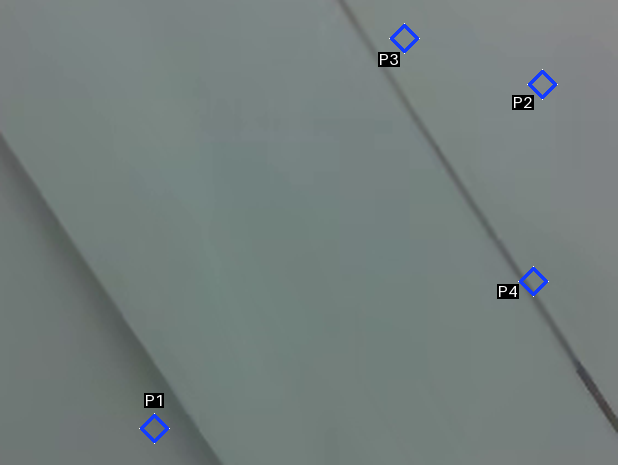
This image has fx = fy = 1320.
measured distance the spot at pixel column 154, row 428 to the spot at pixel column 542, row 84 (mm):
507
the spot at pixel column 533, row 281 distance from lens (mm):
671
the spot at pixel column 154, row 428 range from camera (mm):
1008
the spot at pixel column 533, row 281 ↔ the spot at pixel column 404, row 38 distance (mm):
136
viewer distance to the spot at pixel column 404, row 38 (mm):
653
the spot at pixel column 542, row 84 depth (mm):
607
